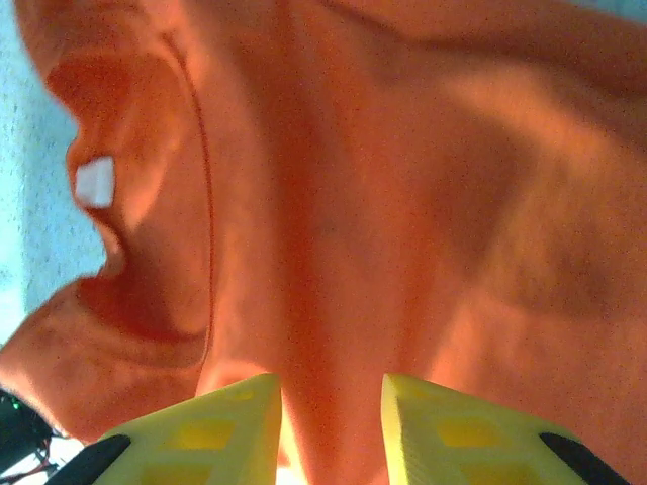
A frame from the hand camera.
1. If you measured from the camera, would point [3, 133] or point [573, 301] be closer?
Of point [3, 133] and point [573, 301], the camera is closer to point [573, 301].
2. What depth would a depth sensor at the camera report for point [589, 235]?
The picture puts point [589, 235] at a depth of 109 mm.
3. how much farther is point [211, 261] compared to point [494, 154]
The depth of point [211, 261] exceeds that of point [494, 154] by 48 mm.
4. Is distance camera to point [632, 462] smaller than 200 mm?
yes
5. What's the depth of point [473, 340] in this frame?
From where the picture was taken, point [473, 340] is about 123 mm away.
6. how far point [494, 154] from point [573, 301]
The real-world distance between point [494, 154] and point [573, 301] is approximately 49 mm.
7. So how far is point [3, 133] from point [211, 261]?
Point [3, 133] and point [211, 261] sit about 230 mm from each other.
